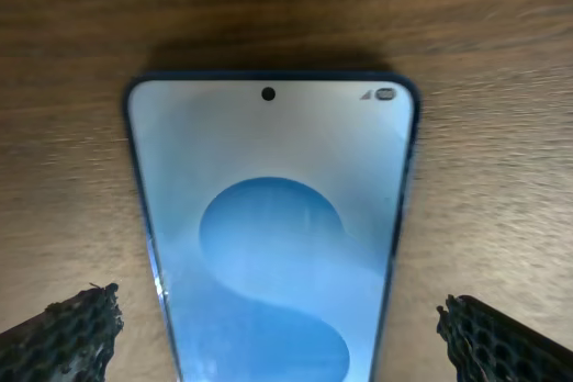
Q: Before grasping, in my camera's picture, do I need to go up or down to point straight at the phone at <272, 150>?
A: up
